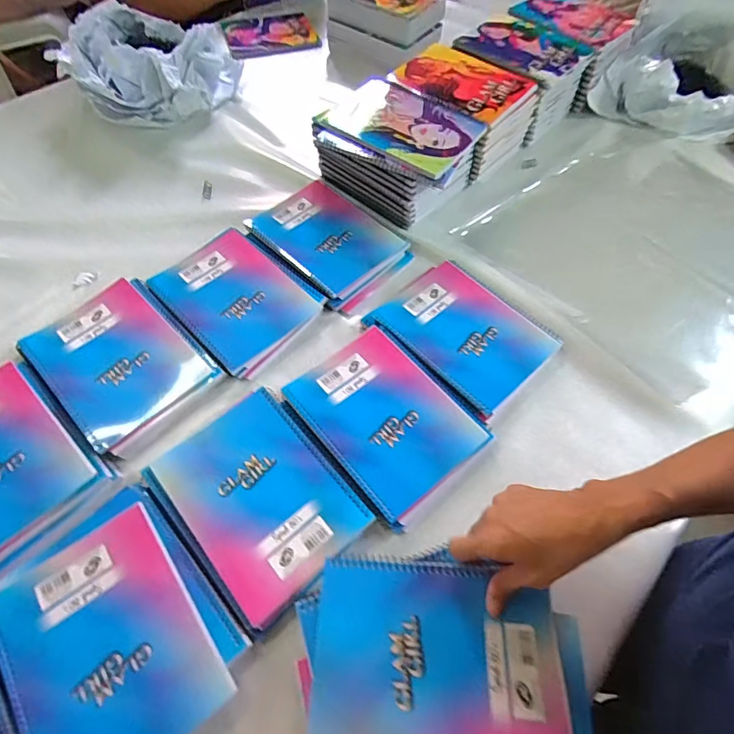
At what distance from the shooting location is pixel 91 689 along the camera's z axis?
36.5 centimetres

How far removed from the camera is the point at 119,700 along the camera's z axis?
36.5cm

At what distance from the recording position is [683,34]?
0.914 meters

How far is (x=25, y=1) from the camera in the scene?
147.7cm

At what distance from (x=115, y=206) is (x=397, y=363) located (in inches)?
20.34

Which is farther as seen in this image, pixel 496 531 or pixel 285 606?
pixel 285 606

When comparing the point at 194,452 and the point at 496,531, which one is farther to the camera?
the point at 194,452

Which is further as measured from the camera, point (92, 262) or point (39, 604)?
point (92, 262)

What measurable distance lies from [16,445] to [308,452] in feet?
1.031

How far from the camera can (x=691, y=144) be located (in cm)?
85.2

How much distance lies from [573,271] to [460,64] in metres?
0.416

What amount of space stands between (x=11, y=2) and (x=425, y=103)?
5.570 ft

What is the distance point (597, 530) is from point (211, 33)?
1.024 m

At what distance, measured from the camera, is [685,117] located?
0.811 meters

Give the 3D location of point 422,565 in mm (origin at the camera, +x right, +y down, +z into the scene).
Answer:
(50, 178, 393)

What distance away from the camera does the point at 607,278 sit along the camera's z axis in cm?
67.6

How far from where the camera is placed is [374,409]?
1.668 ft

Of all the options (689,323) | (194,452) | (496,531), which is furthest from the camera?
(689,323)

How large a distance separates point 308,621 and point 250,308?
0.375m

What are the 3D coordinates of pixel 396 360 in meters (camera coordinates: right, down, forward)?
(0.037, -0.008, 0.542)

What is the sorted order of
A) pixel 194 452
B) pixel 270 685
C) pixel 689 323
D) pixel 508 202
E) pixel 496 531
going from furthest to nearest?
pixel 508 202, pixel 689 323, pixel 194 452, pixel 270 685, pixel 496 531

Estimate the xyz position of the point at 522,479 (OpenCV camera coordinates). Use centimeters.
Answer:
(17.5, 12.6, 49.3)

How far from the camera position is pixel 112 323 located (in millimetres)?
558
